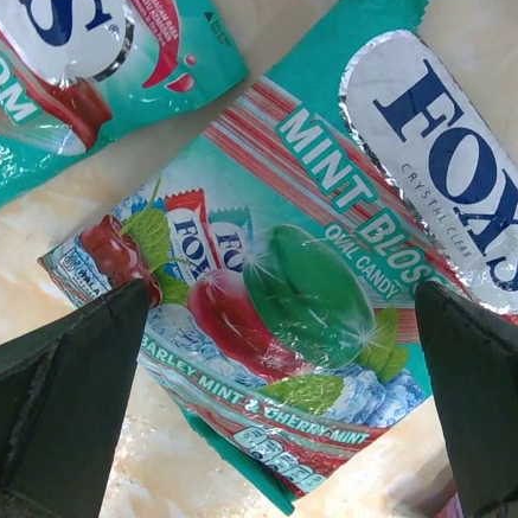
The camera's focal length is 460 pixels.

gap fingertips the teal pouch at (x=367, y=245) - 1.3 in
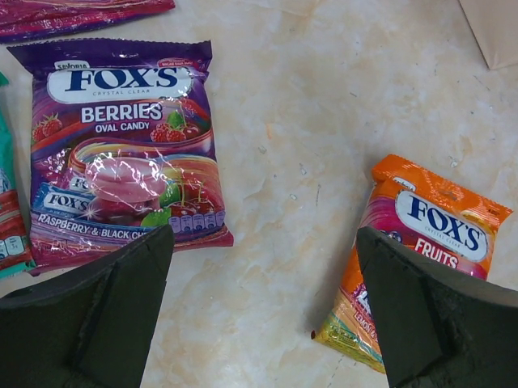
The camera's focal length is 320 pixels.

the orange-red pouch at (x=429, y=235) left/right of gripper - right
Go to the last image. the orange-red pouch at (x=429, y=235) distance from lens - 10.0 in
